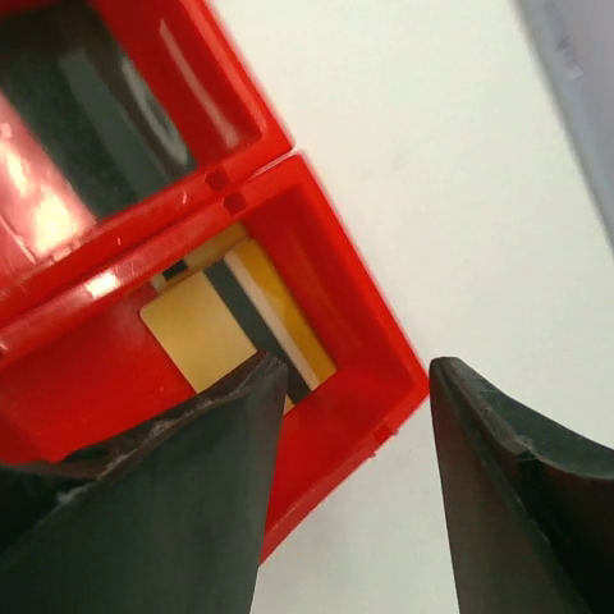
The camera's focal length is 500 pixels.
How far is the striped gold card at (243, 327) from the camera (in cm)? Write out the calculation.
Physical size ≈ 6.6 cm
Edges: (183, 373), (289, 294)
Apparent size = sqrt((289 - 183)^2 + (373 - 294)^2) = 132 px
Depth = focal length * physical size / apparent size = 500 * 6.6 / 132 = 25.0 cm
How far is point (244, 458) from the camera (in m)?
0.10
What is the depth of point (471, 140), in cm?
34.7
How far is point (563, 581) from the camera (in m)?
0.06
